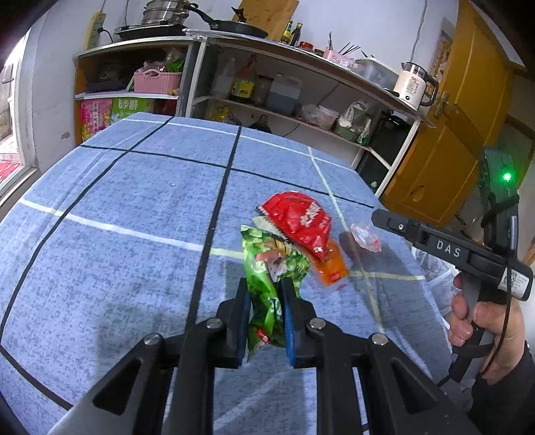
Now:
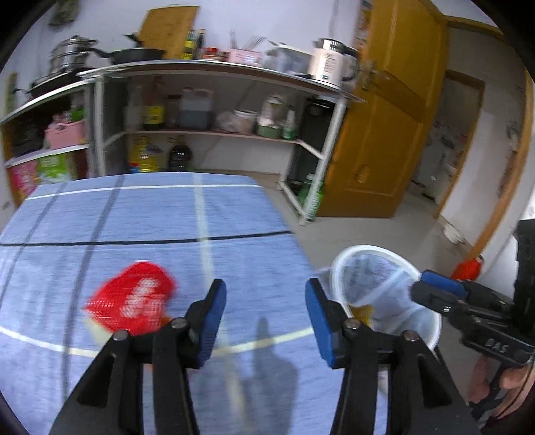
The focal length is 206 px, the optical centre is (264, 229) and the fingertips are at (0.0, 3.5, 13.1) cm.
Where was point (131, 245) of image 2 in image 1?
[270, 180]
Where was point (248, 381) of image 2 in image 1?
[381, 300]
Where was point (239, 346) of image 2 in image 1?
[373, 273]
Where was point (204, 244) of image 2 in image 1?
[333, 198]
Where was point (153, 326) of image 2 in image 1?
[324, 240]
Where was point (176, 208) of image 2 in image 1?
[302, 167]
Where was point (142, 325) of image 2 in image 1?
[317, 235]
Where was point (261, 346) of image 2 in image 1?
[388, 278]
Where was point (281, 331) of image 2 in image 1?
[397, 272]
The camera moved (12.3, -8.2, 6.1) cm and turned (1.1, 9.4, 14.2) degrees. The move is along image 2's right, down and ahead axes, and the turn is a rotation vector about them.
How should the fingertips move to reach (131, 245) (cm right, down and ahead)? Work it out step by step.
Same point in image 1: (270, 180)
Lens distortion: too large to triangulate
Depth ~ 23.2 cm
Right of the camera ~ -17.6 cm
Down from the camera ~ 2.1 cm
From the fingertips = (right, down, depth) - fingertips = (-17.6, 2.1, 23.2) - (0.0, 3.5, 13.1) = (-17.6, -1.4, 10.1) cm
Between the fingers? no
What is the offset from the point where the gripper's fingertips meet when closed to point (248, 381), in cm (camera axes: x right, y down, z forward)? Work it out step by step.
Same point in image 1: (381, 300)
Lens distortion: too large to triangulate
Depth ~ 14.3 cm
Right of the camera ~ -1.3 cm
Down from the camera ~ 13.2 cm
From the fingertips = (right, down, depth) - fingertips = (-1.3, 13.2, 14.3) - (0.0, 3.5, 13.1) = (-1.3, 9.7, 1.2) cm
Between the fingers? no
